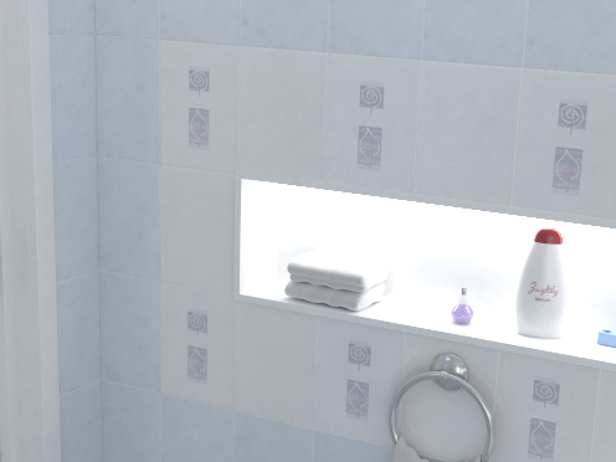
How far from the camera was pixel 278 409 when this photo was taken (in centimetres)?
301

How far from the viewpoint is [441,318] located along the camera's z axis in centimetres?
283

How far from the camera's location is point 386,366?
111 inches

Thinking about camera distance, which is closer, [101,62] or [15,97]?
[15,97]

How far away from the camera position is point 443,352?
2737 mm

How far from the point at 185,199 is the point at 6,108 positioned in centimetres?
51

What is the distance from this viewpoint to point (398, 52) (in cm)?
266

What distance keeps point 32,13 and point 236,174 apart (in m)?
0.64

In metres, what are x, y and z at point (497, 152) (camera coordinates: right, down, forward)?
(0.45, -0.19, 2.58)

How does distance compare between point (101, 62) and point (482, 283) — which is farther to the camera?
point (101, 62)

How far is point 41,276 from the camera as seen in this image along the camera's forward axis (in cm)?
300

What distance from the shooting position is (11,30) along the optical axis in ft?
9.44

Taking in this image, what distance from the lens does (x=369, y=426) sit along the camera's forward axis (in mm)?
2882

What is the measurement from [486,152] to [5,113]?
4.11 feet

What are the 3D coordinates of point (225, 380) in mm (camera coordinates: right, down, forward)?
(-230, 419, 3084)

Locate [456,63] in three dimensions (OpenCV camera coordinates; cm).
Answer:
(35, -39, 260)

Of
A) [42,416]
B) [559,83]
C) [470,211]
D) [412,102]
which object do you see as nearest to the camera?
[559,83]

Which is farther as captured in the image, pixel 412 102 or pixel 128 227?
pixel 128 227

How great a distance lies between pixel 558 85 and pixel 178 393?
1.41 meters

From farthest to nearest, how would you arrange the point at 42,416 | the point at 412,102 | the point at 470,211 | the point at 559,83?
1. the point at 42,416
2. the point at 470,211
3. the point at 412,102
4. the point at 559,83

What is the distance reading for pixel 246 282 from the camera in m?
3.03

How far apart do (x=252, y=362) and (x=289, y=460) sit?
291 millimetres

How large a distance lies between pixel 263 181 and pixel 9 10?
2.55 ft
